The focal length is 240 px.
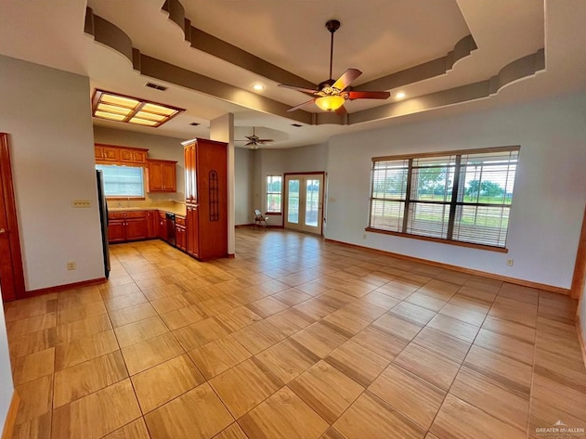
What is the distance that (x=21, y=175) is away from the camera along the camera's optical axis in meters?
2.94

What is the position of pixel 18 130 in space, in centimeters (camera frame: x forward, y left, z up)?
(288, 325, 105)

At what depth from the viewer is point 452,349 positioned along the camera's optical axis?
235cm

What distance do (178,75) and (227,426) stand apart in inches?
155

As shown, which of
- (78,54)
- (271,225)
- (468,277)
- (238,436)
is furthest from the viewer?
(271,225)

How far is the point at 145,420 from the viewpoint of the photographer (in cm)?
154

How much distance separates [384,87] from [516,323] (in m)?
3.68

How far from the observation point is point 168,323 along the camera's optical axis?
2.63m

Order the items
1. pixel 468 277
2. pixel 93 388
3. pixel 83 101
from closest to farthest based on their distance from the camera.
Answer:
1. pixel 93 388
2. pixel 83 101
3. pixel 468 277

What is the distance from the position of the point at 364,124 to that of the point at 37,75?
204 inches

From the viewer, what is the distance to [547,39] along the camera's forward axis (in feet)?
7.35

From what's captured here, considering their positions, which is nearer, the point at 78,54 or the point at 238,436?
the point at 238,436

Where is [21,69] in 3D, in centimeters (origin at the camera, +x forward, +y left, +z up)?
(284, 316, 176)

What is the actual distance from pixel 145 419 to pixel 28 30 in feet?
11.4

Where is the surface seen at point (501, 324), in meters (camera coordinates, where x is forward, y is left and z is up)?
(2.80, -2.37, -1.20)

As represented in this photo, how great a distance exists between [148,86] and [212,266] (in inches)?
118

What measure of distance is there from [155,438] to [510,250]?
205 inches

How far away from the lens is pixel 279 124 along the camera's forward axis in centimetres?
536

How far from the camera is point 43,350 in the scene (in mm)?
2146

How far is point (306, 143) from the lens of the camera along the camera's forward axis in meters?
7.85

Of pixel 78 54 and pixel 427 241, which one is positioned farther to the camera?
pixel 427 241

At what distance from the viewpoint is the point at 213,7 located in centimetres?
248

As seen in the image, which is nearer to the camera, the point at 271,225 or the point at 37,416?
the point at 37,416
